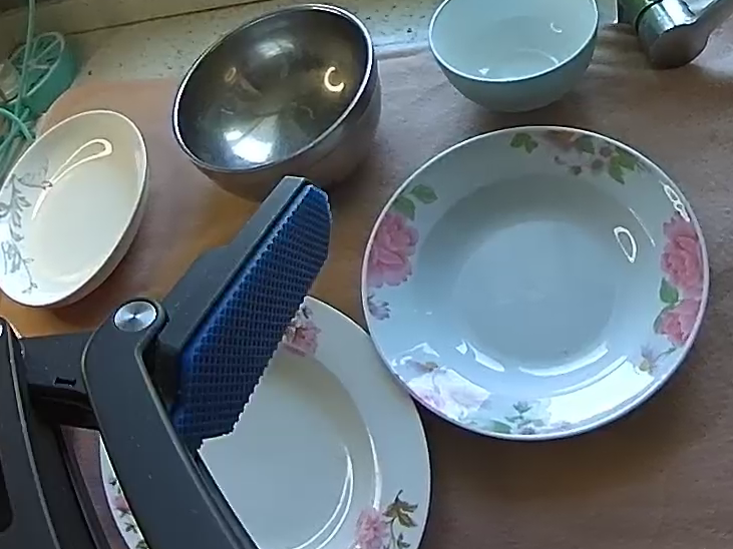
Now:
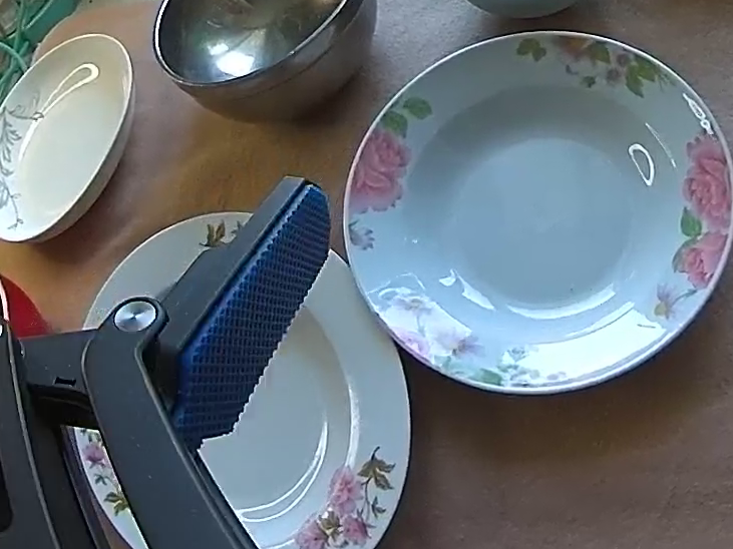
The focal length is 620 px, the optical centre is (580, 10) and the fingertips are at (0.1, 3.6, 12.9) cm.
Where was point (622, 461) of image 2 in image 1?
[616, 496]
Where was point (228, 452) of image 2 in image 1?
[256, 498]
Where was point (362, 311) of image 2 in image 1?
[382, 372]
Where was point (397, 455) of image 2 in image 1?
[419, 497]
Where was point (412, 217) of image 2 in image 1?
[423, 291]
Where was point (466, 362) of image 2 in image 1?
[477, 414]
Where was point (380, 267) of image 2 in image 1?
[397, 336]
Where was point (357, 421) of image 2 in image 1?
[380, 468]
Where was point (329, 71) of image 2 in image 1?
[341, 160]
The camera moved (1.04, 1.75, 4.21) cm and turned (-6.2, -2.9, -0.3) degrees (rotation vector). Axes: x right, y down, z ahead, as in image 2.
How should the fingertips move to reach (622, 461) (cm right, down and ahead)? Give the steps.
Same point in image 1: (616, 496)
Lens distortion: too large to triangulate
Depth ≈ 20.6 cm
Right of the camera ≈ 1.7 cm
Down from the camera ≈ 18.7 cm
Offset = (right, down, depth) − fingertips = (1.7, 18.7, 20.6) − (0.1, 3.6, 12.9) = (1.6, 15.1, 7.7) cm
Would the fingertips close on that exact spot? no
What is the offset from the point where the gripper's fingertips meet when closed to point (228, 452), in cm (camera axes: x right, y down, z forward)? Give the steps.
Same point in image 1: (256, 498)
Lens distortion: large, but it mostly cancels out here
Corrected for the turn = (256, 498) rotated by (6.2, 2.9, 0.3) degrees = (314, 386)
Parallax in x = 314 − 228 = 86 px
Pixels from centre = 314 − 580 = -266 px
Depth = (focal length × move right − pixels from centre × move ahead) / parallax = (620 × 1.04 − (-266) × 4.21) / 86 = (644.8 − (-1119.86)) / 86 = 1764.66 / 86 = 20.5 cm
Right of the camera ≈ -17.1 cm
Down from the camera ≈ 21.4 cm
Offset = (right, down, depth) − fingertips = (-17.1, 21.4, 20.5) − (0.1, 3.6, 12.9) = (-17.2, 17.8, 7.6) cm
Would the fingertips close on that exact spot? no
